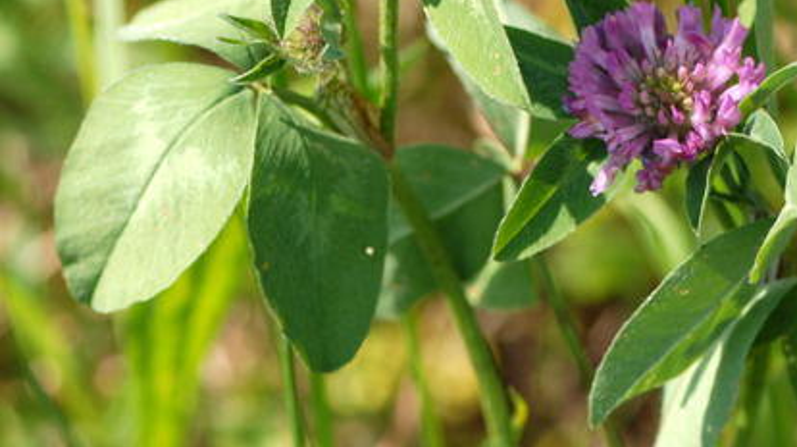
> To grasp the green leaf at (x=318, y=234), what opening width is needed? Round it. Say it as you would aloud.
Two centimetres.
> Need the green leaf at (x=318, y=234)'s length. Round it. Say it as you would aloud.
Four centimetres.
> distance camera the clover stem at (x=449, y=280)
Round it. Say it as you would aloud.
Thirty-one centimetres.
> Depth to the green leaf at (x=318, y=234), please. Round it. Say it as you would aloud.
Twenty-nine centimetres.
